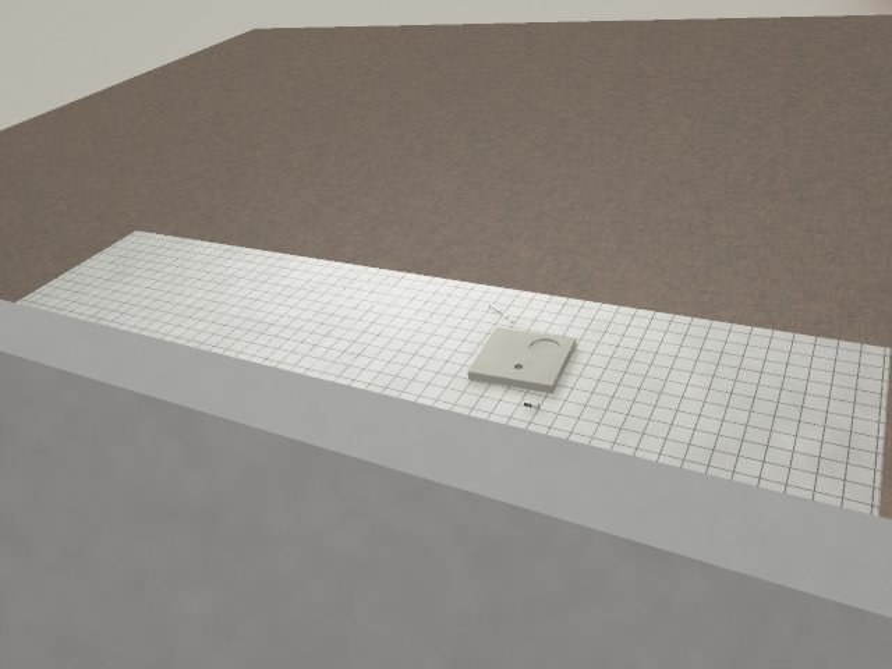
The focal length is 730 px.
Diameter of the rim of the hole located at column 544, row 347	4.0 centimeters
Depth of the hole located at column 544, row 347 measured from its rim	0.3 centimeters
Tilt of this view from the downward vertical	56 degrees
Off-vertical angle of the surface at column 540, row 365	90 degrees
